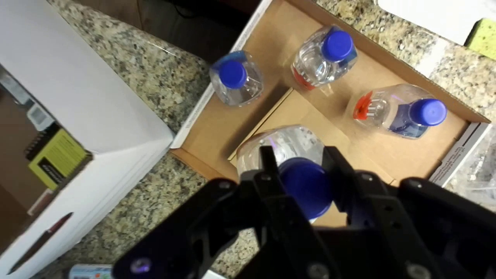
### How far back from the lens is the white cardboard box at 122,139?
About 0.325 m.

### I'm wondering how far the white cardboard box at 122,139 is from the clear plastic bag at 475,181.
0.563 m

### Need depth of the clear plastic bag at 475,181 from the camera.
0.489 m, roughly.

